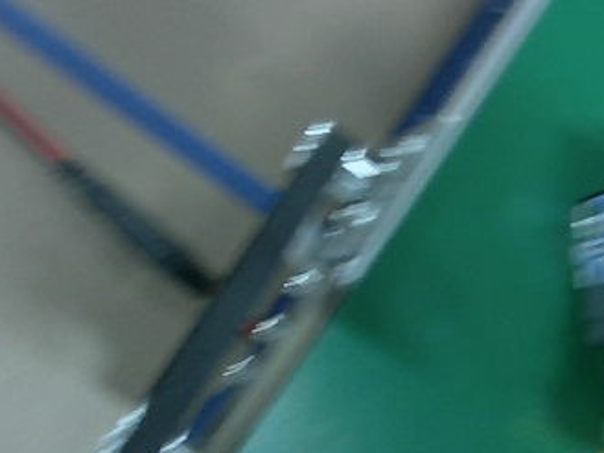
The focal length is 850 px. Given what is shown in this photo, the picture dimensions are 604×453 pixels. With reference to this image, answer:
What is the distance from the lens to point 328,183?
0.249m

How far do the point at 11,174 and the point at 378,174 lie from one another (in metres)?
0.117

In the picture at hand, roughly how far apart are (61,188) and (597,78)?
0.547ft

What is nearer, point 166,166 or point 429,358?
point 429,358

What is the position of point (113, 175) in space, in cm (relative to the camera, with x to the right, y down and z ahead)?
(-6.1, -1.6, 28.2)

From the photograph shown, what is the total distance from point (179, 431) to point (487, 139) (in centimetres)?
11.2

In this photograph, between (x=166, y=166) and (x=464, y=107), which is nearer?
(x=464, y=107)

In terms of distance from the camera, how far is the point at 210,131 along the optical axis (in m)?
0.289

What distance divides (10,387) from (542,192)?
17.6 centimetres

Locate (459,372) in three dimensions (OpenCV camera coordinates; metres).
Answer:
(0.042, 0.039, 0.226)

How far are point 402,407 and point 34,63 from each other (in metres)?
0.161

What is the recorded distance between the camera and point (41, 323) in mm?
277

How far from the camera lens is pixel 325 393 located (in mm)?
220

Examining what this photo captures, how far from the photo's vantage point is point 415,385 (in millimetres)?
224

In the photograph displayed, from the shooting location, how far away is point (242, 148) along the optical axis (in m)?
0.291

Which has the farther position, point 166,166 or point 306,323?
point 166,166

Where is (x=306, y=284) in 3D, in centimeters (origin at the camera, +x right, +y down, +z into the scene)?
(0.1, 1.6, 22.9)

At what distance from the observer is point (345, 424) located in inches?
8.68

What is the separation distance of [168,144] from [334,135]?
0.062 meters

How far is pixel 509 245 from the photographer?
230 mm

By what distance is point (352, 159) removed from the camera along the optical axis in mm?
254
